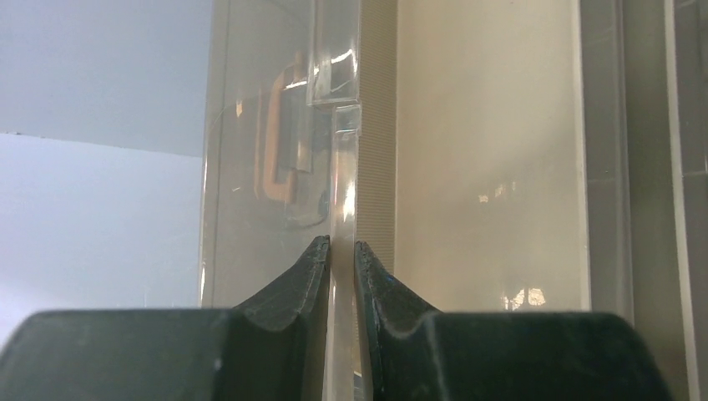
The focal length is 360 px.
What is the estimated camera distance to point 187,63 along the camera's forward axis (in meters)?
0.532

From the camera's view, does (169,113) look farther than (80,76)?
Yes

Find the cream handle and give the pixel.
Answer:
(272, 138)

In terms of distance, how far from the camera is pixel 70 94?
1.757ft

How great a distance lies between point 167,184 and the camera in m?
0.659

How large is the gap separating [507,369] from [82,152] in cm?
73.9

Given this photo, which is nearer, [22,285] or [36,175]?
[22,285]

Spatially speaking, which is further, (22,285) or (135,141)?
(135,141)

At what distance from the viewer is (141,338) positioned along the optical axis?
32 mm

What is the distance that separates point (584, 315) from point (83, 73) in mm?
659

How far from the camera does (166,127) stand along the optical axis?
0.620 meters

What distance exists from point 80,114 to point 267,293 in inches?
25.22

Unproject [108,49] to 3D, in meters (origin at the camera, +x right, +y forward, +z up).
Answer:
(-0.332, 0.497, 0.215)

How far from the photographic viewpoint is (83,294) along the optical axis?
20.45 inches

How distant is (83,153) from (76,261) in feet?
0.617

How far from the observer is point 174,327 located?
0.106ft

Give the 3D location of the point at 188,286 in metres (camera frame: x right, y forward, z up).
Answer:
(-0.266, 0.601, -0.137)

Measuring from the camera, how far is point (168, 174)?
667mm
